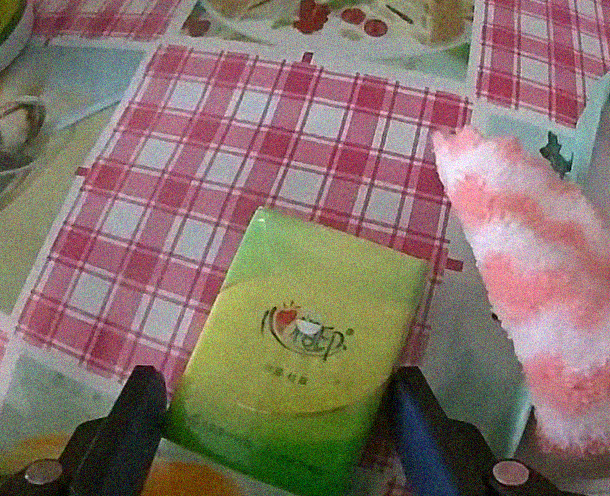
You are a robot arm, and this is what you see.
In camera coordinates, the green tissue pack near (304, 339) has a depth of 113 millimeters.
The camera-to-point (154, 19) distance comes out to 188 millimeters.
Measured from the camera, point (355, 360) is 111 millimeters away.
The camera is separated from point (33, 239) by 154 millimeters.
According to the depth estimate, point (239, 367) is 111 millimeters from the camera.
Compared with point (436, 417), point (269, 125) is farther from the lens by 68 millimeters.
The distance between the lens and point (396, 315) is 115 millimeters.
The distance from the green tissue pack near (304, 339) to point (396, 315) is 22 millimeters.
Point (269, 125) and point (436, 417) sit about 110 millimeters from each other.
